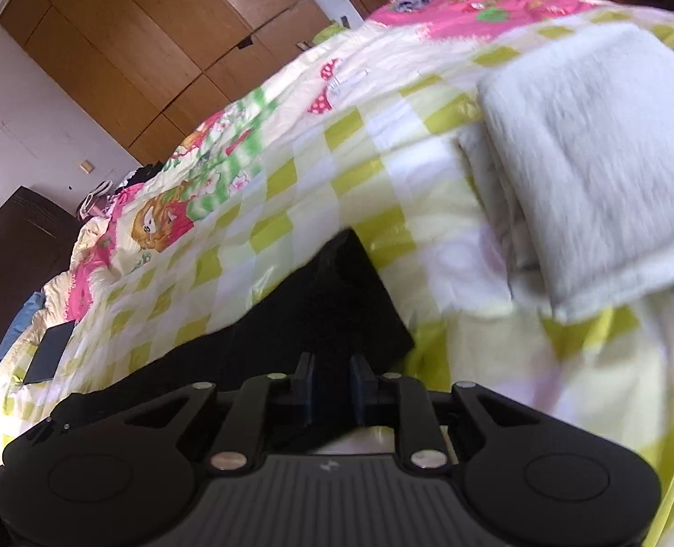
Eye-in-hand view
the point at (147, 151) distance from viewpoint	211 centimetres
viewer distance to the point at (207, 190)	60 centimetres
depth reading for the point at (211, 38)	163 centimetres
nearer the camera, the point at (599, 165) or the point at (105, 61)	the point at (599, 165)
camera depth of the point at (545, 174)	14 centimetres
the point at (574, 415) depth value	11 centimetres
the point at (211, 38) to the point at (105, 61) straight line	78 centimetres
